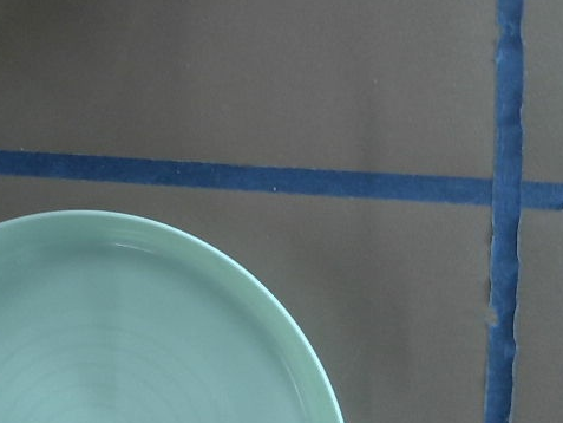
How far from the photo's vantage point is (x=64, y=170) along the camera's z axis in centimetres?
20.9

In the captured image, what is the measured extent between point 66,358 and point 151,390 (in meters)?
0.034

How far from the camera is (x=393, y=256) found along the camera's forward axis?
20.2cm

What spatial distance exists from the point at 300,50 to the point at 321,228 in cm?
6.8

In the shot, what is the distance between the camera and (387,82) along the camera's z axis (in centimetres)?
20.8

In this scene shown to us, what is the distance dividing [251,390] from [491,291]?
92mm

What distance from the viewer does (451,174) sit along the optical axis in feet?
0.669

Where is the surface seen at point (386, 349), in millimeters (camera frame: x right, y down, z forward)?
(38, 49, 199)

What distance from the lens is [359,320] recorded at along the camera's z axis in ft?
0.658

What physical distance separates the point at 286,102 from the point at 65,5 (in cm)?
9.7

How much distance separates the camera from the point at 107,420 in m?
0.195

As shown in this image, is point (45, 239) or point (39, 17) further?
point (39, 17)

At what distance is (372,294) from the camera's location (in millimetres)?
201

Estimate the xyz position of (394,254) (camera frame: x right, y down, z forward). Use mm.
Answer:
(41, 16, 202)

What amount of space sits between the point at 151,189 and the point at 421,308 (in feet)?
0.358

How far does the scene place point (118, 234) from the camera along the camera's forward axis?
0.194 metres

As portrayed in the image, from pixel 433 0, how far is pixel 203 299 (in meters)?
0.140

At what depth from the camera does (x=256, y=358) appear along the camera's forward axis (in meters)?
0.194

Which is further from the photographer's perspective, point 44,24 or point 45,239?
point 44,24

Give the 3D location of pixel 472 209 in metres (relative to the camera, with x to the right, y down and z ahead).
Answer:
(0.069, -0.001, 0.203)
